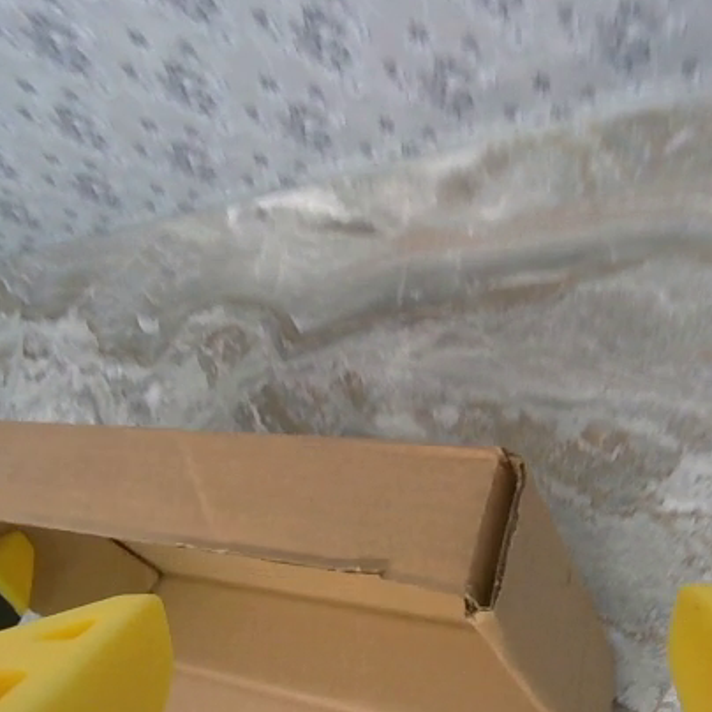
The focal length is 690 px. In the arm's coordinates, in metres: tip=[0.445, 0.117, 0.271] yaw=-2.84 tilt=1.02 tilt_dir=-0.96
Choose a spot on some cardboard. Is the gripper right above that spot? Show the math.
Cardboard: at (383, 617)
Going straight down, the gripper lands at: (684, 698)
Offset right in the picture ≈ -0.138 m
Offset up in the picture ≈ 0.043 m
Picture right, in the arm's axes = (cos(yaw), sin(yaw)) = (cos(-2.84), sin(-2.84)) = (-0.955, -0.297)
Picture up, in the arm's axes = (-sin(yaw), cos(yaw)) = (0.297, -0.955)
Move = offset right * picture right + offset up * picture up = -0.138 * (-0.955, -0.297) + 0.043 * (0.297, -0.955) = (0.145, 0.000) m
Goal = tip + move = (0.445, 0.117) + (0.145, 0.000) = (0.590, 0.117) m
Length of the move = sqrt(0.145^2 + 0.000^2) = 0.145 m
Lined up (within 0.02 m)? 0.145 >= 0.02, so no
